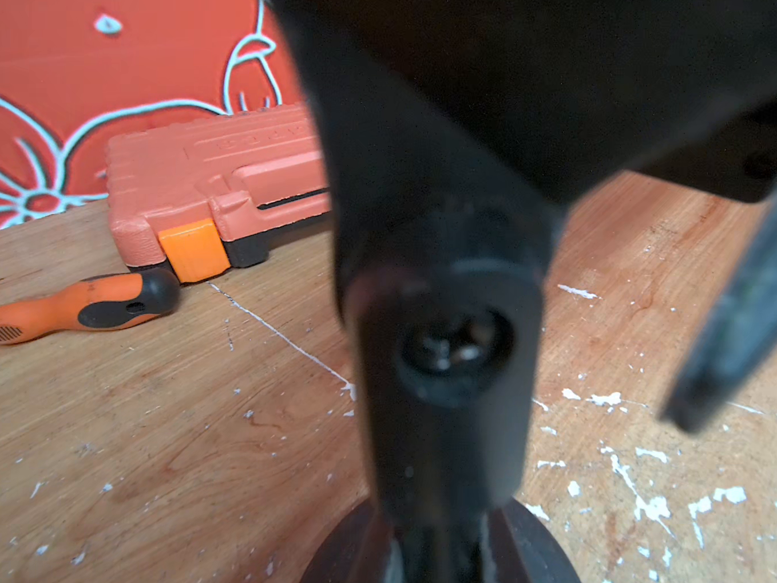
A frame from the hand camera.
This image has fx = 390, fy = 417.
> Would a rightward sideways sweep of the gripper, in the camera's view, be the direction that could clip the orange screwdriver seen at <106, 303>?
1) yes
2) no
2) no
> To move the orange screwdriver seen at <106, 303> off the picture by the shortest route, should it be slid left or right?
1) right
2) left
2) left
